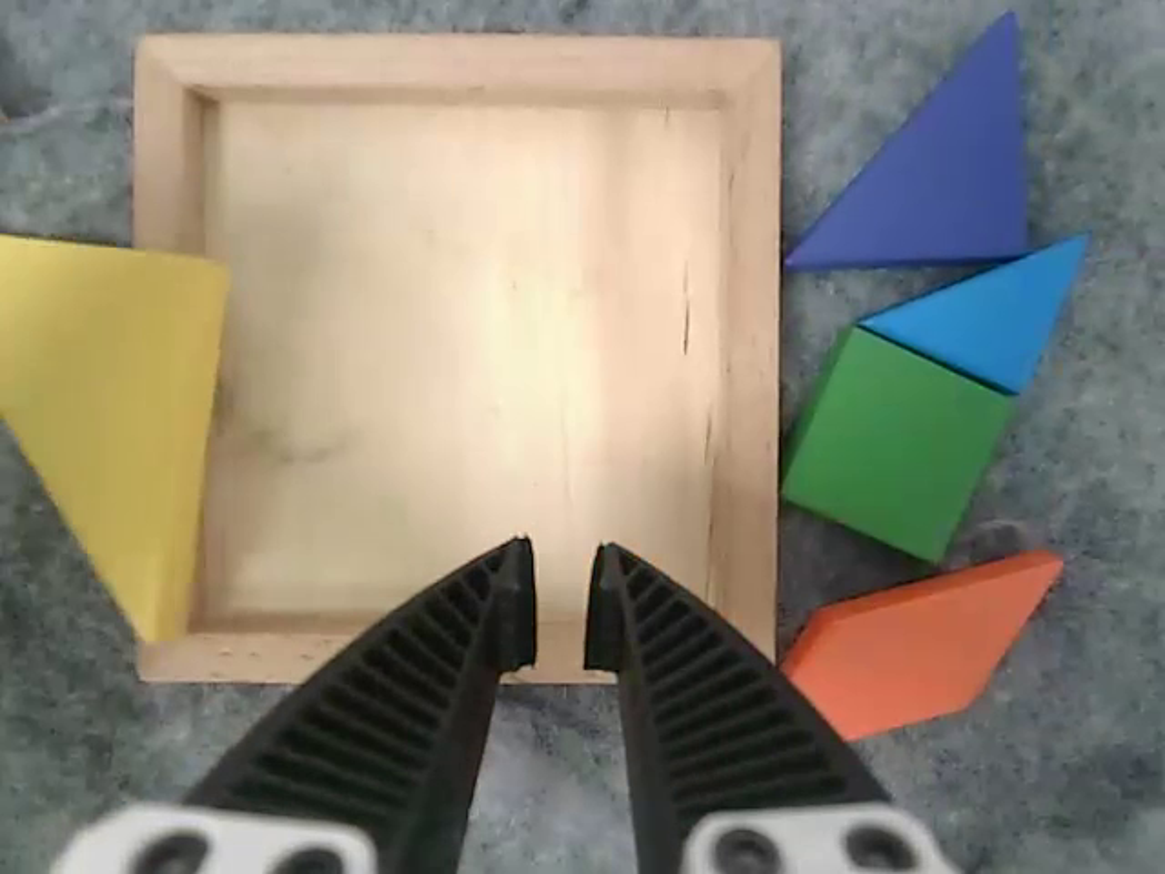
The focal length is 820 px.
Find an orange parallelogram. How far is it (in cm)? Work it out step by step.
Location: (920, 638)
Endpoints: (913, 583), (949, 712)
Apparent span = √((949 − 913)² + (712 − 583)²) = 134 px
Actual span ≈ 2.6 cm
Distance from the camera = focal length × actual span ÷ apparent span = 820 × 2.6 ÷ 134 = 15.9 cm
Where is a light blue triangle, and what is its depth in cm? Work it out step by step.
Location: (994, 308)
Endpoints: (971, 278), (1015, 393)
Apparent span = √((1015 − 971)² + (393 − 278)²) = 123 px
Actual span ≈ 2.4 cm
Distance from the camera = focal length × actual span ÷ apparent span = 820 × 2.4 ÷ 123 = 16.0 cm
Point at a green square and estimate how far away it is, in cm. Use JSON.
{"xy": [892, 437], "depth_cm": 15.9}
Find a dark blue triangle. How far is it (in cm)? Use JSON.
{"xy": [940, 172], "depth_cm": 16.0}
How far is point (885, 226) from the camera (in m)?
0.160
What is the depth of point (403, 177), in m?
0.164
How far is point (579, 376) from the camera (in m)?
0.165
